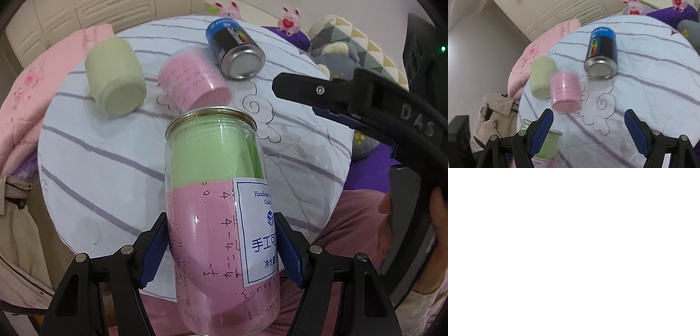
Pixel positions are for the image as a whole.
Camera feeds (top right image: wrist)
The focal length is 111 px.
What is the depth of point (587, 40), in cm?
34.6
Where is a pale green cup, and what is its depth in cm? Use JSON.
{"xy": [540, 78], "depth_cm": 25.0}
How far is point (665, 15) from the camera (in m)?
0.43
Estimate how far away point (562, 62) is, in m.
0.34
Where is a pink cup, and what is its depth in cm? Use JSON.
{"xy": [566, 91], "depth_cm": 18.6}
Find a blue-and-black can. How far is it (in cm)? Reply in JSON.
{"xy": [601, 52], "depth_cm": 18.5}
